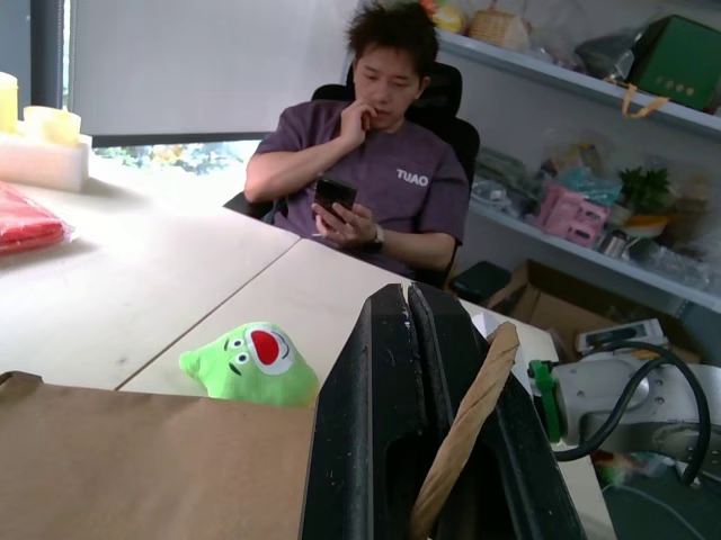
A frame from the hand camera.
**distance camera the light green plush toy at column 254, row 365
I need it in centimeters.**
The depth is 32.4 cm.

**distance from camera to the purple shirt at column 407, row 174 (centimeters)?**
Maybe 106.8 cm.

